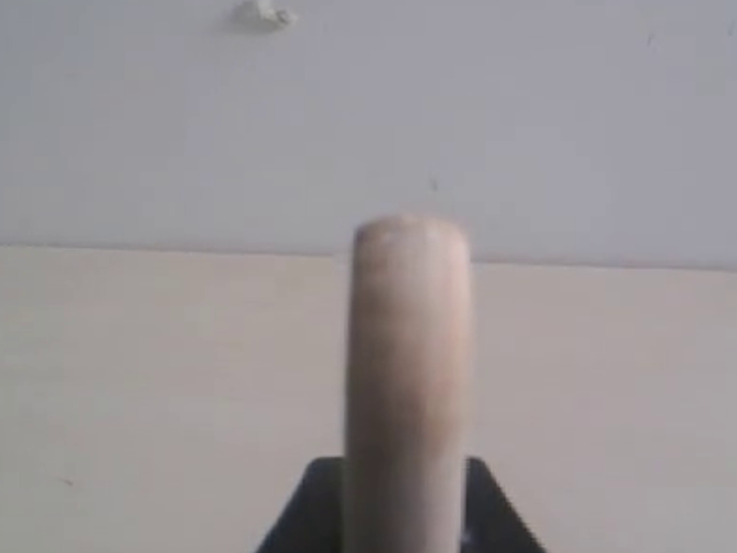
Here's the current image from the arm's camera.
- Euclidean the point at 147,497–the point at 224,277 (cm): 14
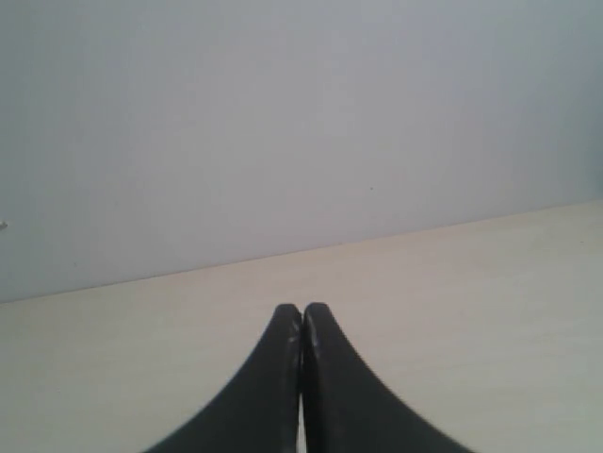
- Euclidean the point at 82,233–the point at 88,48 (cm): 26
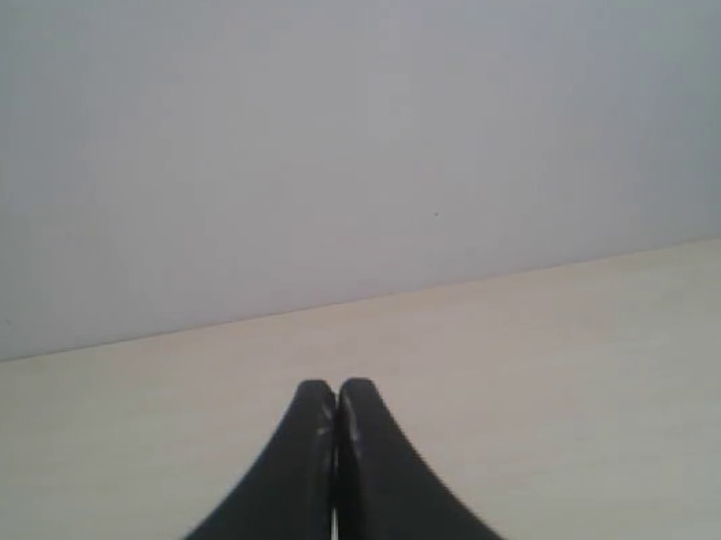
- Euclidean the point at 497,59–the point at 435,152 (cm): 10
